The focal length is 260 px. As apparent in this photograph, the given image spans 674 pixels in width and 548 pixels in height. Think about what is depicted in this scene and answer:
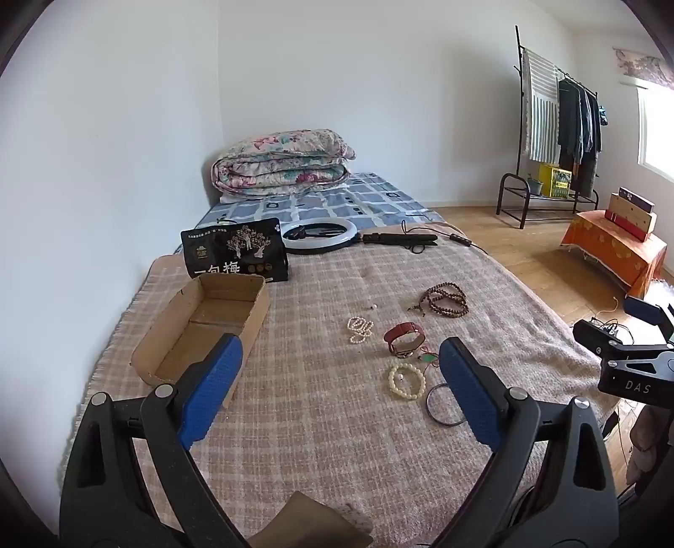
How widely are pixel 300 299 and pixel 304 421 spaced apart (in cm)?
26.7

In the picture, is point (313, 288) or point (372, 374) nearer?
point (372, 374)

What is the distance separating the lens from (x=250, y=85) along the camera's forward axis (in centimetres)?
135.8

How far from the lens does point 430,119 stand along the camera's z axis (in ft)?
5.484

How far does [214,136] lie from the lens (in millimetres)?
1321

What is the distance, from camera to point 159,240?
713 millimetres

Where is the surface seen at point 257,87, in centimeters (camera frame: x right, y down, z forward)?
(-53.5, -118.3, 137.9)

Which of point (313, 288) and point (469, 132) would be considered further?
point (469, 132)

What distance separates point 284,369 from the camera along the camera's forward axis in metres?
0.371

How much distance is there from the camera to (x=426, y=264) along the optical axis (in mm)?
620

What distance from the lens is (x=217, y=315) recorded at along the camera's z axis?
47.0 cm

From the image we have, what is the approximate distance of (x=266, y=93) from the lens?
1.413 m

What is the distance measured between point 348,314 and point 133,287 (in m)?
0.573

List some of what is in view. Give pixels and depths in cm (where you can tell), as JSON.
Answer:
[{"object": "plaid blanket", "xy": [320, 412], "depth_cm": 30.6}, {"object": "red-strapped watch", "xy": [402, 336]}, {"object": "dark bangle", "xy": [441, 405]}, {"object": "folded quilt", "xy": [282, 162], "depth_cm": 123.3}, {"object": "cream bead bracelet", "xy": [406, 382]}, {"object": "black snack bag", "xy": [236, 250], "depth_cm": 54.4}]

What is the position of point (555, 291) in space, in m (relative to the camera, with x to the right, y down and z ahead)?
(1.110, 0.131, 0.976)

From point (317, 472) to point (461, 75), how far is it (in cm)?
238.5

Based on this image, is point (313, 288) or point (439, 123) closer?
point (313, 288)

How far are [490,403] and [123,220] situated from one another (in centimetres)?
77.8
